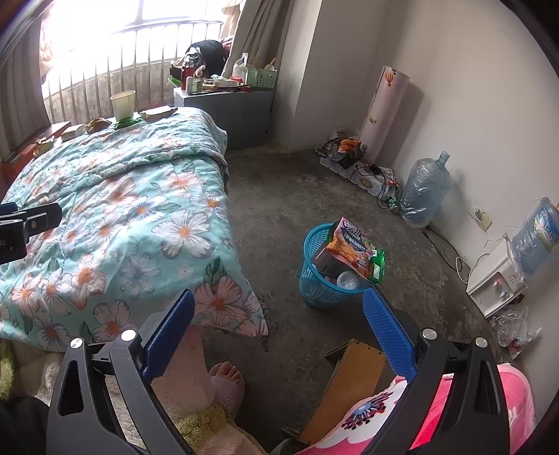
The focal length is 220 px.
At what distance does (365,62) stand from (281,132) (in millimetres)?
873

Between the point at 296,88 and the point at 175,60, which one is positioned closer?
the point at 296,88

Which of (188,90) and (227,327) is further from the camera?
(188,90)

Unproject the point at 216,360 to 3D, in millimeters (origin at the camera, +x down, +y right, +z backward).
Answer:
(388, -183, -547)

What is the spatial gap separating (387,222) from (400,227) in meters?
0.09

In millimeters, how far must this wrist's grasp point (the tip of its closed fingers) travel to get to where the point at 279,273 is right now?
675

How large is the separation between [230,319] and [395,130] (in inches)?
62.33

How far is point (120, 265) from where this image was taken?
184 mm

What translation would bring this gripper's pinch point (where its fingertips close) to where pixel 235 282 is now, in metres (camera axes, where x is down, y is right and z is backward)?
(0.018, -0.046, -0.092)

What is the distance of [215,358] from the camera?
1.802 ft

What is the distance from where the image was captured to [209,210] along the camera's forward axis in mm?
266

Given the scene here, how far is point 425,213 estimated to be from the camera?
1.07 meters

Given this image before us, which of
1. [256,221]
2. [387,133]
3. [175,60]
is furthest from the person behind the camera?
[175,60]

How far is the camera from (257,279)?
76.2cm

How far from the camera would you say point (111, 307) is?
167 millimetres

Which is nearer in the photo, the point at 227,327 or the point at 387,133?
the point at 227,327

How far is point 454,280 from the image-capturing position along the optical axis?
905 mm

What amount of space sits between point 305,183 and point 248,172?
0.33 metres

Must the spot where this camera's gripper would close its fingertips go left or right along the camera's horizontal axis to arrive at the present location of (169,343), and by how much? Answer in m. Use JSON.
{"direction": "left", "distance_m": 0.048}

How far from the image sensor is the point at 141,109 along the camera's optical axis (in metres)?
1.73

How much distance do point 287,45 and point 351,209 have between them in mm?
1159

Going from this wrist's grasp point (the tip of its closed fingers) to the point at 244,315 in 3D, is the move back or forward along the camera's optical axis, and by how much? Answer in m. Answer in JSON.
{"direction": "forward", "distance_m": 0.097}

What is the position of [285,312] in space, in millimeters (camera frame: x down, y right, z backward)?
(275, 27, -693)

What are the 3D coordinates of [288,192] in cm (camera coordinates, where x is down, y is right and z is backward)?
(-20.6, 6.0, -112.7)

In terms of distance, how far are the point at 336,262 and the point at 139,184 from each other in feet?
1.71

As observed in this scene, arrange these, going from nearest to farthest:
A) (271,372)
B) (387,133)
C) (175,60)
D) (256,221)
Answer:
(271,372), (256,221), (387,133), (175,60)

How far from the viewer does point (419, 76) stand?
898 mm
